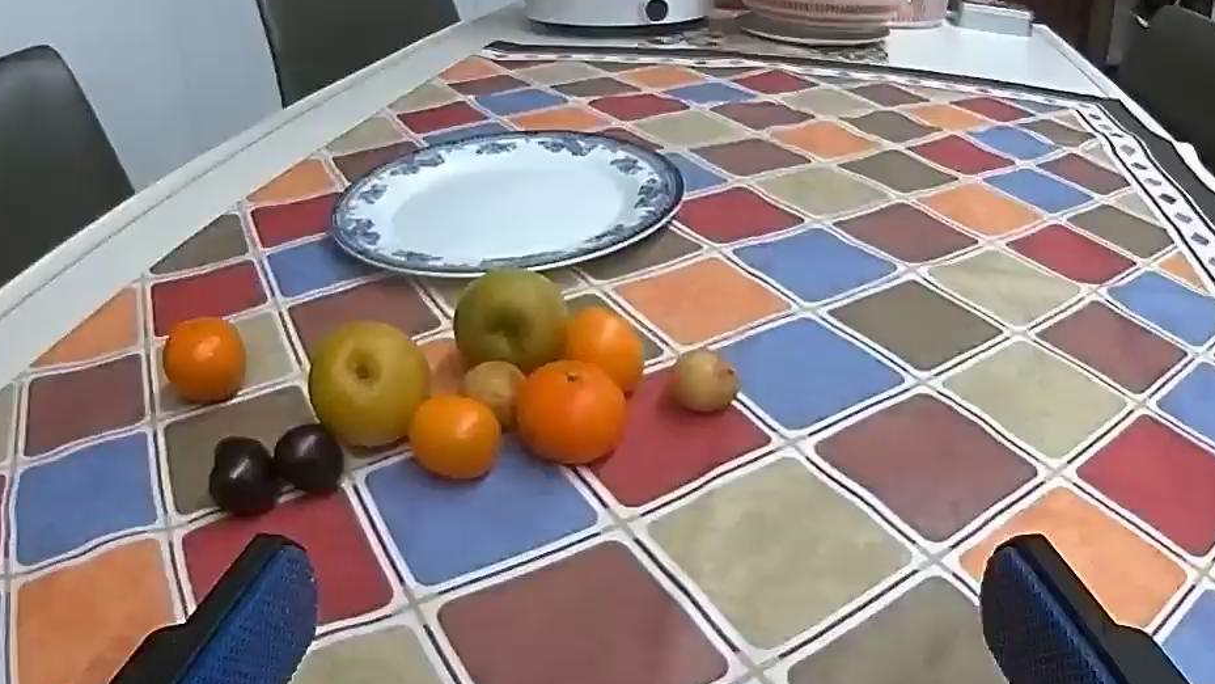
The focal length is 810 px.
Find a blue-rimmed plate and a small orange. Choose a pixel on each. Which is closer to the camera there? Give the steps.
Blue-rimmed plate: at (503, 198), depth ≈ 50.3 cm
Small orange: at (568, 412), depth ≈ 28.5 cm
Comparison: 28.5 < 50.3
Closer: small orange
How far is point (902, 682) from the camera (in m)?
0.21
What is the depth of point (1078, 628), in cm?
8.1
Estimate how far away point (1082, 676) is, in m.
0.08
